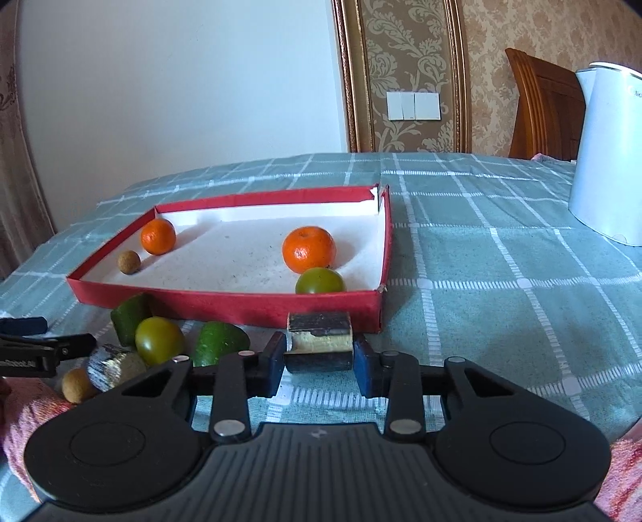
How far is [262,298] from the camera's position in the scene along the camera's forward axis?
18.4 cm

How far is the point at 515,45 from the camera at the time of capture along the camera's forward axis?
0.70m

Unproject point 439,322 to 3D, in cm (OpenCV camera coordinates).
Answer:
(8.4, 3.7, 19.2)

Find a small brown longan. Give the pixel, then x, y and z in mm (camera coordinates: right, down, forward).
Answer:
(129,262), at (-204, -5, 280)

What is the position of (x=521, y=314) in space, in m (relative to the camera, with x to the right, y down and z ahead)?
(0.149, 0.035, 0.183)

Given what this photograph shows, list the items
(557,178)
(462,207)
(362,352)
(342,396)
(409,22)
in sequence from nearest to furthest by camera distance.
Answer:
1. (362,352)
2. (342,396)
3. (462,207)
4. (557,178)
5. (409,22)

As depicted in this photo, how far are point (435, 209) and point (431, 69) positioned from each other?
685 mm

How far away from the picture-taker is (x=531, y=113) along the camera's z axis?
0.73m

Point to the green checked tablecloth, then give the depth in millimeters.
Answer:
(502,281), 218 millimeters

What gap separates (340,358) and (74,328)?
0.27 metres

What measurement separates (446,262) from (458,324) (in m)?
0.08

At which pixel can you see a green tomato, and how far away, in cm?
(320, 280), 19.5 cm

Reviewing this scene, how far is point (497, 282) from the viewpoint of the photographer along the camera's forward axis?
219 mm

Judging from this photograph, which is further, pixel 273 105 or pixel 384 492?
pixel 273 105

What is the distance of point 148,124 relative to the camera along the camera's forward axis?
31.71 inches

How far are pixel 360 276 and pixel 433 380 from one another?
6.39 inches

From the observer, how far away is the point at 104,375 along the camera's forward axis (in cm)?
13.7

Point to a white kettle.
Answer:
[606,161]

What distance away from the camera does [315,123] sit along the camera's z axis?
873mm

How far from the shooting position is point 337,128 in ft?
2.92

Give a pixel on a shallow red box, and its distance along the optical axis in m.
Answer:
(225, 301), 0.192 m

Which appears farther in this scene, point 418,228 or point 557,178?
point 557,178
